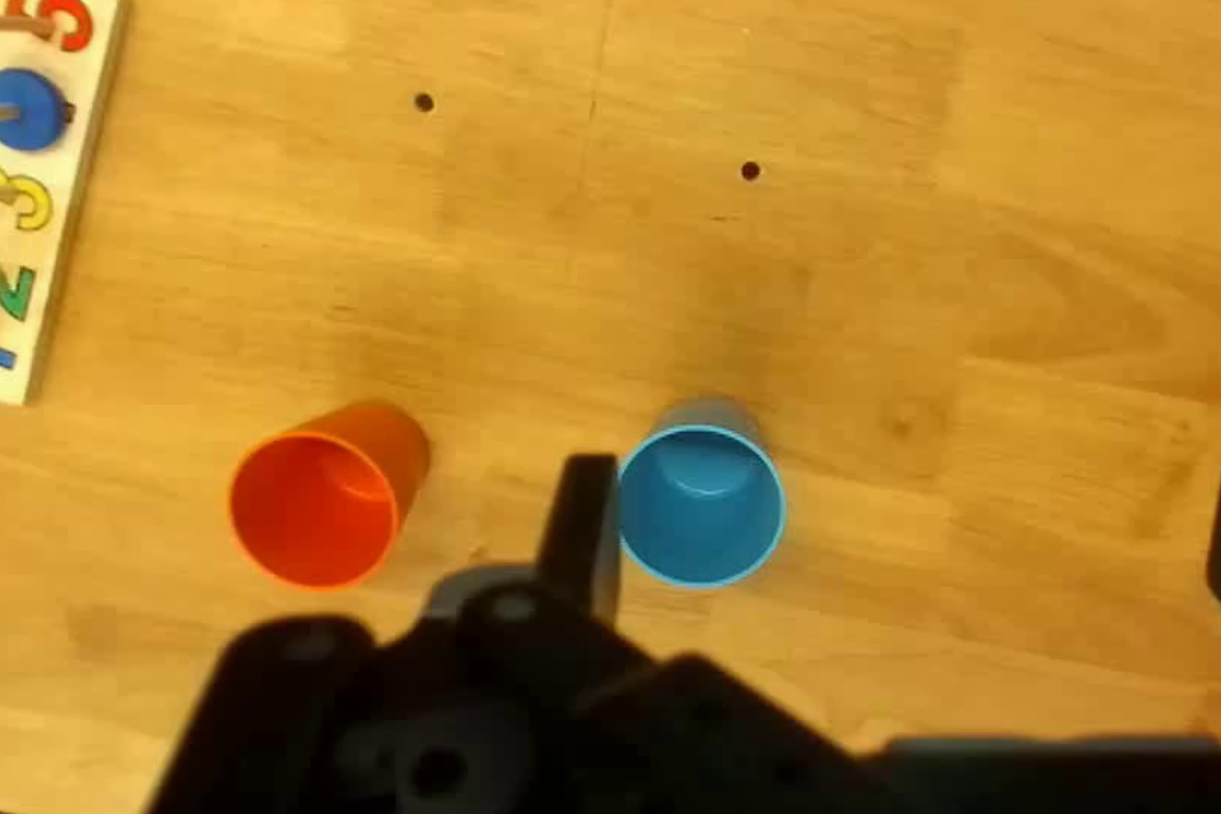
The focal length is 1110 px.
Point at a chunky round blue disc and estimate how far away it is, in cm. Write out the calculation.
Location: (34, 122)
Edges: (22, 68), (22, 149)
Size in the image = 149 - 68 = 81 px
True size ~ 3.8 cm
Depth = focal length * true size / size in the image = 1110 * 3.8 / 81 = 52.1 cm
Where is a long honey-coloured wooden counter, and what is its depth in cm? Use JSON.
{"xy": [1117, 155], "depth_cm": 52.4}
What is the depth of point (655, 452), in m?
0.57
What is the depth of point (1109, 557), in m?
0.57
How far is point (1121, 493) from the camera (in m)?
0.57
